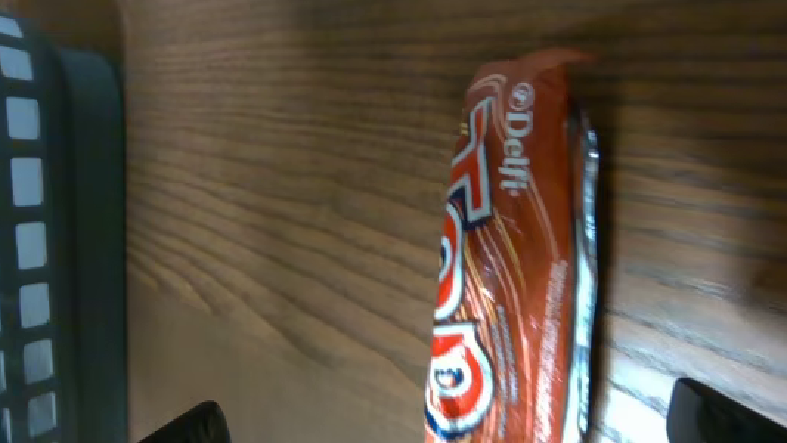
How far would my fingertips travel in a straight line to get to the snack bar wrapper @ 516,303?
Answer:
About 4.2 centimeters from the snack bar wrapper @ 516,303.
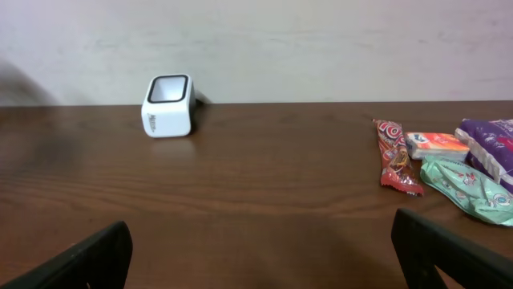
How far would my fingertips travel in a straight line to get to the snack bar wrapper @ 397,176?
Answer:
About 30.7 centimeters from the snack bar wrapper @ 397,176.
